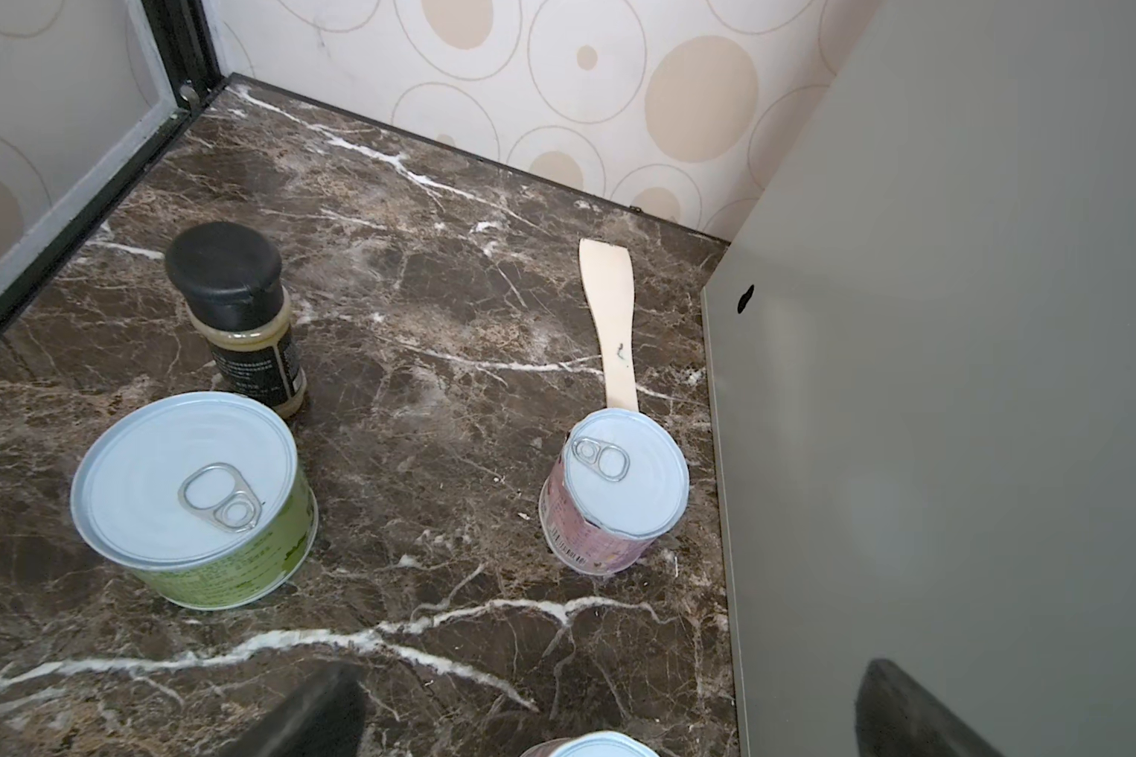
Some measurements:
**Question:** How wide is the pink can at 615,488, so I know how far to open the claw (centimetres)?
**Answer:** 9.4 centimetres

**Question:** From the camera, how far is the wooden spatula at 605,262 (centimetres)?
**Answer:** 45.2 centimetres

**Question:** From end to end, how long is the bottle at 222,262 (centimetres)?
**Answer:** 10.4 centimetres

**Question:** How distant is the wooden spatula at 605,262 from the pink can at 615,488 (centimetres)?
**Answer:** 24.3 centimetres

